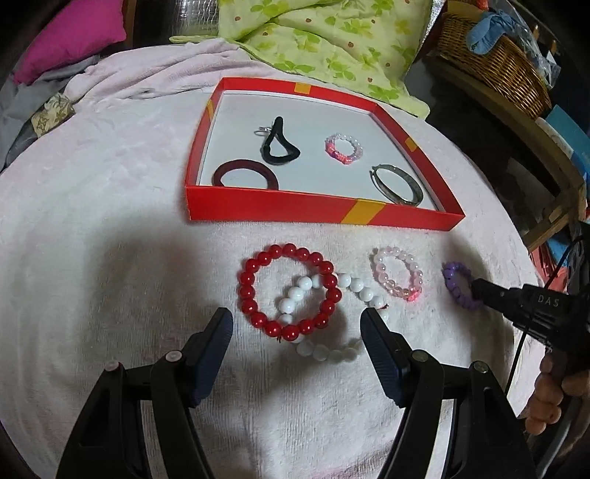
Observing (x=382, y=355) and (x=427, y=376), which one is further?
(x=382, y=355)

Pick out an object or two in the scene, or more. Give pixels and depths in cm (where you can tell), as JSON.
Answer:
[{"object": "dark red band", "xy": [245, 175]}, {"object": "blanket", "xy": [111, 228], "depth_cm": 12.8}, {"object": "metal bangle", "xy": [396, 184]}, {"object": "red tray", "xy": [325, 212], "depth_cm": 16.0}, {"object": "black hair tie", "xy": [278, 146]}, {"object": "red bracelet", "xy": [290, 295]}]

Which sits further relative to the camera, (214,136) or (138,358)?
(214,136)

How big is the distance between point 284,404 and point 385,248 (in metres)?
0.136

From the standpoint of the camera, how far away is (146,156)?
174 mm

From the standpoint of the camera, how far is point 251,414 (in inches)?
3.80

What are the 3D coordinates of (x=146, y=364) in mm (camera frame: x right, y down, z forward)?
(-82, 62, 94)

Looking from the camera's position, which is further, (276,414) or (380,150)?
(380,150)

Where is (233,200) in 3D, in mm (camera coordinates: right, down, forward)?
(-38, -33, 136)

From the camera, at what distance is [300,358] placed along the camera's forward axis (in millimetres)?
119

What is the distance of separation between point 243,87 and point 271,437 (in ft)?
1.314

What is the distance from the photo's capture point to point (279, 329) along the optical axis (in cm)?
11.8

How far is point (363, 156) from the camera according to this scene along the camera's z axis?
0.237m

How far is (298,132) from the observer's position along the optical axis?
23.1 cm

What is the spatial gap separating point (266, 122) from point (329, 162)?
0.093 metres

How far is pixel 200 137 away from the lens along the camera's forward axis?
6.40 inches

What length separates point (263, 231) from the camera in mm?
159

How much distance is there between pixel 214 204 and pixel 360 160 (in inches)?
6.78
